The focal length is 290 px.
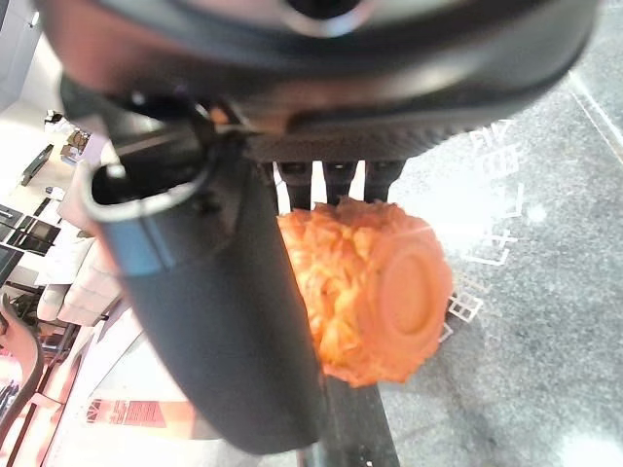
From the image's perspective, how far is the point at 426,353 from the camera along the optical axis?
10.9 centimetres

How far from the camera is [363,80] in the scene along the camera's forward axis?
0.048m

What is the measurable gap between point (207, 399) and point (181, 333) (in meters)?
0.018

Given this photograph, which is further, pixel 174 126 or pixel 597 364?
pixel 597 364

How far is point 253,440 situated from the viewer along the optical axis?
7.2 cm

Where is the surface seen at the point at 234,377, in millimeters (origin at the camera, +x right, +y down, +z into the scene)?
(-16, 27, 59)

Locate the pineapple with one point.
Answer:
(365, 293)

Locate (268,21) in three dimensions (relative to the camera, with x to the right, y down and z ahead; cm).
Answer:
(-0.6, -3.1, 4.1)

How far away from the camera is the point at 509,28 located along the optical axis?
42 millimetres

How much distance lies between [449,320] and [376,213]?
0.081 m

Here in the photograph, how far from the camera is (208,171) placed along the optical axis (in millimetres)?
47

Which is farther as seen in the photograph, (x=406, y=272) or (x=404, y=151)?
(x=406, y=272)

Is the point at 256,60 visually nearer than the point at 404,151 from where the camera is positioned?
Yes

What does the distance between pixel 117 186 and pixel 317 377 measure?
0.066m

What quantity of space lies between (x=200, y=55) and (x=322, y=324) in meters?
0.080

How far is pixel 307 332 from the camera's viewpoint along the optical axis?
7.7 centimetres

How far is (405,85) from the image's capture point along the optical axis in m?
0.048

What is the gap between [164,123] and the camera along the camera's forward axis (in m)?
0.048
